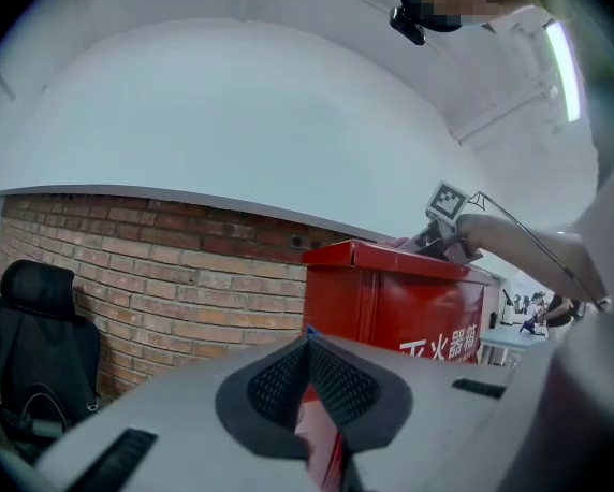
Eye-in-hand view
Of the spot at (x=408, y=133) and the spot at (x=218, y=128), the camera is farther from the spot at (x=408, y=133).
In camera coordinates, the spot at (x=315, y=229) has a depth of 625 mm.
Measured from the camera, the closer of the spot at (x=379, y=254) and the spot at (x=292, y=145) is the spot at (x=379, y=254).
In this image, the depth of the spot at (x=320, y=208) is roughly 492 mm.
The estimated depth of the spot at (x=326, y=367) from the camera is 83 mm.
Straight-line distance, the spot at (x=408, y=133) to the spot at (x=379, y=254): 1128 mm.
